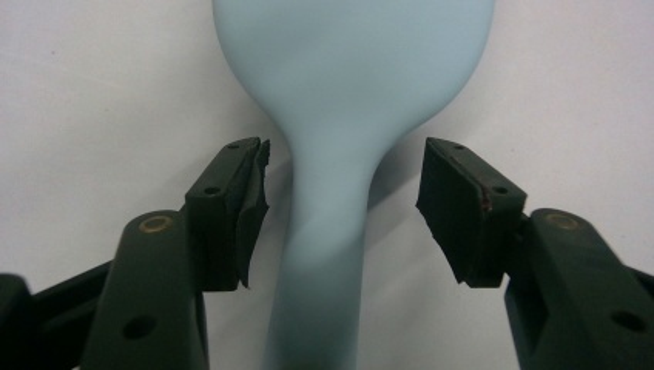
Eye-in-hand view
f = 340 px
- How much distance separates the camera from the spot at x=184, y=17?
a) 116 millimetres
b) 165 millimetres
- a
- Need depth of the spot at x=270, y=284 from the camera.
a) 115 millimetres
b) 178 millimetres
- a
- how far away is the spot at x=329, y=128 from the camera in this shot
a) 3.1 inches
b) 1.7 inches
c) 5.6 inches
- a
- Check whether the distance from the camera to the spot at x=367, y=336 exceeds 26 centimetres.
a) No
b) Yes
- a
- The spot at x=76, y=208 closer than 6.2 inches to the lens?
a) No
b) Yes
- b
